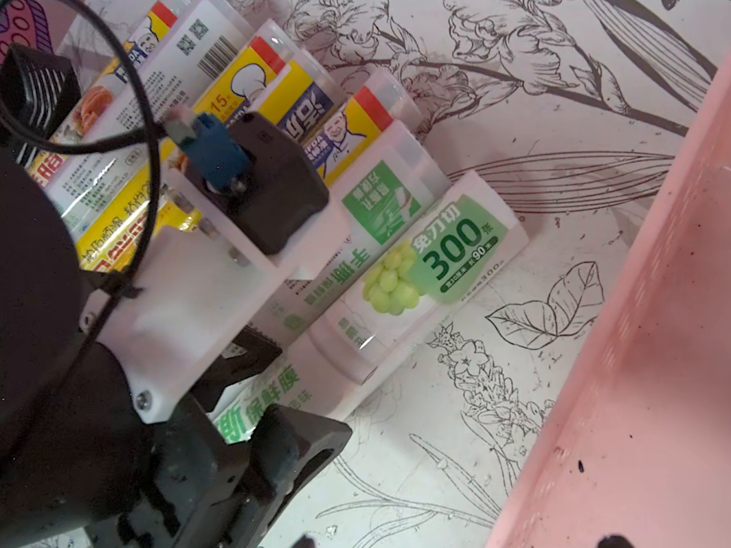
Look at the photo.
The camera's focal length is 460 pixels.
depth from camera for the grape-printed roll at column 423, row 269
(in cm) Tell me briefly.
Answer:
It's 22.8 cm away.
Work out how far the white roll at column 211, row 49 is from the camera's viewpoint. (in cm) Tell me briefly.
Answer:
The white roll at column 211, row 49 sits about 36.3 cm away.
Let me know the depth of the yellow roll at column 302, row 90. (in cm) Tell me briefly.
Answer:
31.7 cm.
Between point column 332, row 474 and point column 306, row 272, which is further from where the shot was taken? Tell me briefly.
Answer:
Farther: point column 332, row 474
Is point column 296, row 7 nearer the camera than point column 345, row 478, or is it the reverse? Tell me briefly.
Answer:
point column 345, row 478
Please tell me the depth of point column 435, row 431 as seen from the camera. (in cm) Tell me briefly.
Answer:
The camera is 25.3 cm from point column 435, row 431.
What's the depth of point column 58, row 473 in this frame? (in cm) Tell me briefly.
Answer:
Looks like 13.6 cm.
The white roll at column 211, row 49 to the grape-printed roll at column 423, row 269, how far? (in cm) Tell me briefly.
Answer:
approx 23.7 cm
